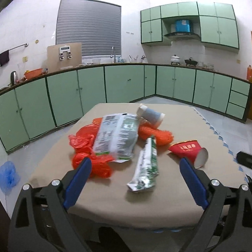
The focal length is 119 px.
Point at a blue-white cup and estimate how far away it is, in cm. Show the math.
Position in the image: (151, 115)
Opposite edges: (138, 106), (161, 122)
Apparent size = sqrt((161 - 138)**2 + (122 - 106)**2) = 28 px
True size ~ 7.6 cm
Depth = focal length * true size / apparent size = 119 * 7.6 / 28 = 32.3 cm
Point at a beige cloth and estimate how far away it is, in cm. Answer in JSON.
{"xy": [174, 194], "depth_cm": 19.8}
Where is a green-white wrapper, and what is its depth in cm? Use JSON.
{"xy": [147, 167], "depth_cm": 21.1}
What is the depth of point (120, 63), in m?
1.772
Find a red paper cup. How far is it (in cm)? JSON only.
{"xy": [190, 153], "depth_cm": 24.2}
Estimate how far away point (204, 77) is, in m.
1.837
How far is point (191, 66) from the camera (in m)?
2.139
